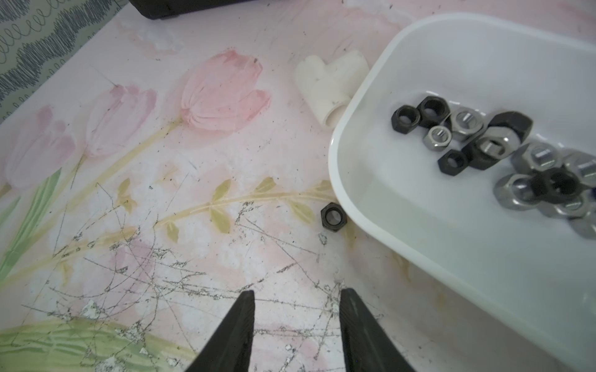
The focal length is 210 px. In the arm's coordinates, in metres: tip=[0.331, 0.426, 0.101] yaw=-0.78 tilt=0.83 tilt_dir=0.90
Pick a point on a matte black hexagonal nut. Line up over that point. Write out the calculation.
Matte black hexagonal nut: pixel (452, 161)
Spot straight below the gripper: (308, 287)
Gap right in the image ≈ 0.127 m
Gap up in the image ≈ 0.095 m
Image right, in the arm's axes = (cos(yaw), sin(yaw)) = (cos(-0.78), sin(-0.78)) = (0.711, -0.703)
Image up, in the arm's axes = (-sin(yaw), cos(yaw)) = (0.703, 0.711)
Move = gap right × image right + gap up × image up = 0.127 × (0.711, -0.703) + 0.095 × (0.703, 0.711) = (0.157, -0.022) m
Target = tip + move = (0.331, 0.426) + (0.157, -0.022) = (0.488, 0.404) m
Length of the move = √(0.157² + (-0.022)²) = 0.159 m
Lined up before the move (within 0.02 m)? 0.159 ≥ 0.02, so no
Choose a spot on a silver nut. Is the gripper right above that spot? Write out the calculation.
Silver nut: pixel (512, 190)
Spot straight below the gripper: (308, 287)
Gap right in the image ≈ 0.164 m
Gap up in the image ≈ 0.068 m
Image right, in the arm's axes = (cos(yaw), sin(yaw)) = (cos(-0.78), sin(-0.78)) = (0.711, -0.703)
Image up, in the arm's axes = (-sin(yaw), cos(yaw)) = (0.703, 0.711)
Move = gap right × image right + gap up × image up = 0.164 × (0.711, -0.703) + 0.068 × (0.703, 0.711) = (0.164, -0.067) m
Target = tip + move = (0.331, 0.426) + (0.164, -0.067) = (0.495, 0.359) m
Length of the move = √(0.164² + (-0.067)²) = 0.177 m
Lined up (within 0.02 m)? 0.177 ≥ 0.02, so no
